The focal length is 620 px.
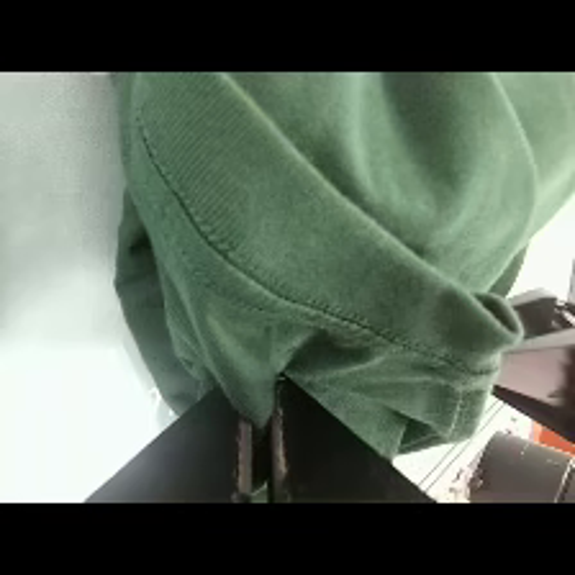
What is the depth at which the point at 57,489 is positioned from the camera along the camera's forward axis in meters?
0.203

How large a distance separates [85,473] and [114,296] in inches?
2.46

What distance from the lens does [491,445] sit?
58.0cm

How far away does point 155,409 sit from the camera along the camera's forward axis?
23.0 centimetres

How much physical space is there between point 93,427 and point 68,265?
0.191 ft

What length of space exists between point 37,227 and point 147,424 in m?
0.088

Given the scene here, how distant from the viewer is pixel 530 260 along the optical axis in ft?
1.980

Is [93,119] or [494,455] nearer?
[93,119]

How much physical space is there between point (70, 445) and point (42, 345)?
1.52 inches

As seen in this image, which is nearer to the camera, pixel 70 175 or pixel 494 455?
pixel 70 175

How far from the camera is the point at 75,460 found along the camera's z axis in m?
0.206

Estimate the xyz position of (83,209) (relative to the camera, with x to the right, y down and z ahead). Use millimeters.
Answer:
(-56, -27, 187)

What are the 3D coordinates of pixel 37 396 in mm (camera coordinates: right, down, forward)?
(-71, 30, 189)

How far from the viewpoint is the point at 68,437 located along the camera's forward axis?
20.2 centimetres

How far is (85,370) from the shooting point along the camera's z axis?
0.661 ft

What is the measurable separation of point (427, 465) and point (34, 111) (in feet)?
1.341

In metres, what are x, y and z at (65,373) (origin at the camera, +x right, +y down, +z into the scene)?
(-0.064, 0.024, 0.195)

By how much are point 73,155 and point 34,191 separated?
0.053ft

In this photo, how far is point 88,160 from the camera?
0.605 feet

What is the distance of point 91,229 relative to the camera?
7.50 inches

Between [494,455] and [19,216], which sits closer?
[19,216]
